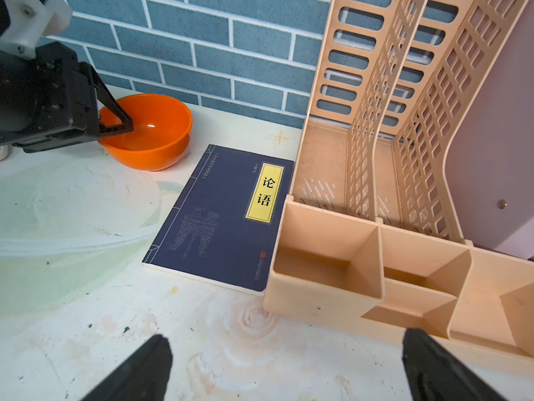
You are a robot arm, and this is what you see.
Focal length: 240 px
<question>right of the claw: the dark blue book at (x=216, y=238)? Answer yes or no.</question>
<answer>No</answer>
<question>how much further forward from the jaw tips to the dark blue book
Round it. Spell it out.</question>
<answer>Seventeen centimetres</answer>
